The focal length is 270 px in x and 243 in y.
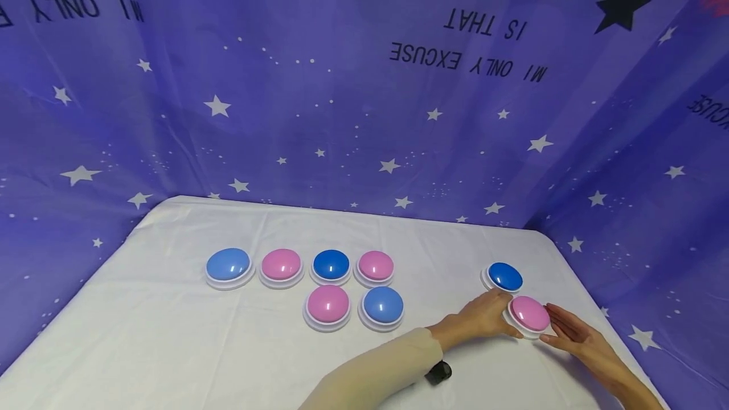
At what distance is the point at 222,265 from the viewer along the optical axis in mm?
494

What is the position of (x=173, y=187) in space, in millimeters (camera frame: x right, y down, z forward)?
(-443, -46, 617)

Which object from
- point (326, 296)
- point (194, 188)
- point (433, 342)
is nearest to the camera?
point (433, 342)

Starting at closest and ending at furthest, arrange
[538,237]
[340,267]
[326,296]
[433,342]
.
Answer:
[433,342], [326,296], [340,267], [538,237]

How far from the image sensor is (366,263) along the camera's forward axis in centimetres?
54.7

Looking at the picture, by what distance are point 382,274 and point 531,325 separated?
293 millimetres

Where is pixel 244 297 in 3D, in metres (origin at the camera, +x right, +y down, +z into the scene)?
(-0.216, 0.183, 0.478)

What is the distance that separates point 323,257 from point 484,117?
43.9cm

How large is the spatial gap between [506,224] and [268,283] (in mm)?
634

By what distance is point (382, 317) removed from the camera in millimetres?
468

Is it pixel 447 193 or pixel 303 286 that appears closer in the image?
pixel 303 286

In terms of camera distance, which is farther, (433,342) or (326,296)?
(326,296)

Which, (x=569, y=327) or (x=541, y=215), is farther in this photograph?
(x=541, y=215)

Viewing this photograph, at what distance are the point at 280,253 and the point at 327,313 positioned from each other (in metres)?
0.157

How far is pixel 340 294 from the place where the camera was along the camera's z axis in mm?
478

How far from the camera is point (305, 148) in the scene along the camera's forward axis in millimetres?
547

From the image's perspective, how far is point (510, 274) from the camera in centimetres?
59.0

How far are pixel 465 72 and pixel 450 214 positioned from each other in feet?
1.266

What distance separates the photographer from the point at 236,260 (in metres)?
0.505

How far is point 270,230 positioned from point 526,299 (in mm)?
563

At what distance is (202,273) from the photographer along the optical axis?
0.502 m

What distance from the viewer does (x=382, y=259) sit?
55.7 cm

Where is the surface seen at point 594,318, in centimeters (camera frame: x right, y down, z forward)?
(48.4, 26.6, 56.5)
